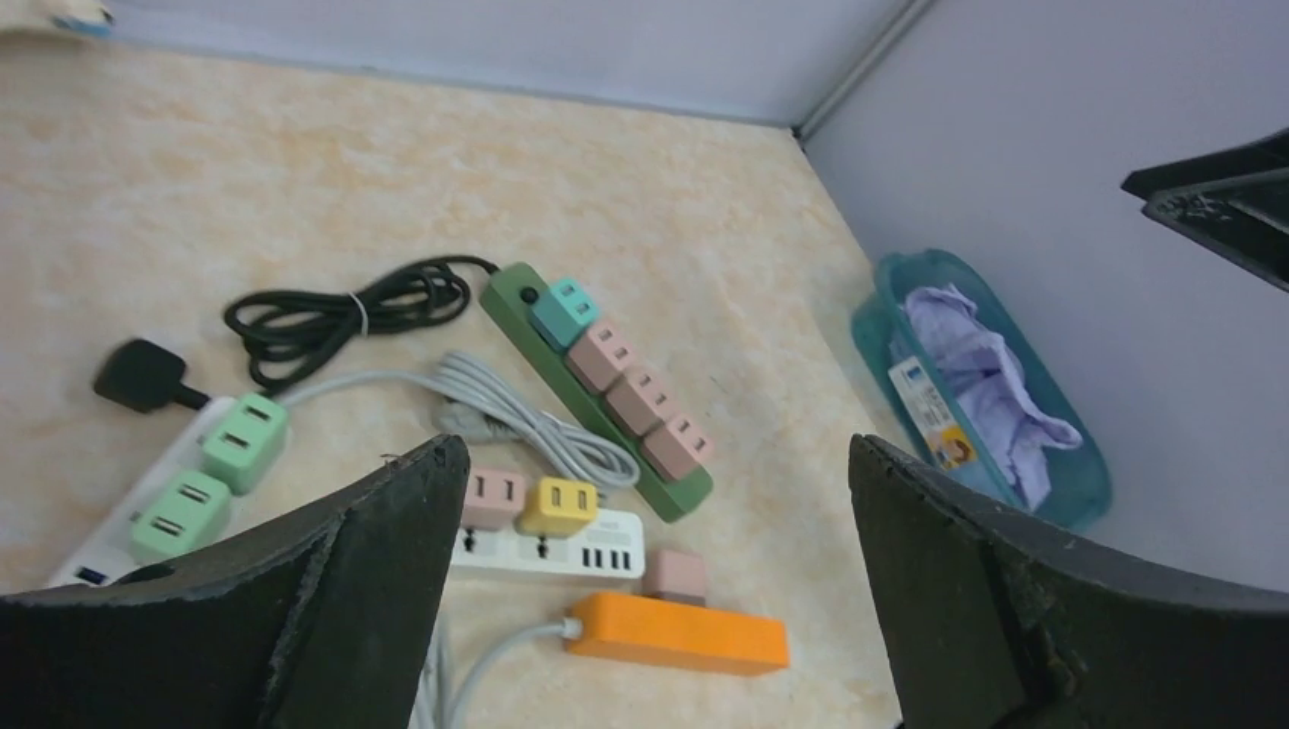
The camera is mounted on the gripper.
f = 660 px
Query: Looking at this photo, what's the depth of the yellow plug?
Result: Looks like 16.2 inches.
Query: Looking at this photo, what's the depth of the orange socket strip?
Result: Looks like 16.8 inches.
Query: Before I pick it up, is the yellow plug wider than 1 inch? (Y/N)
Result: Y
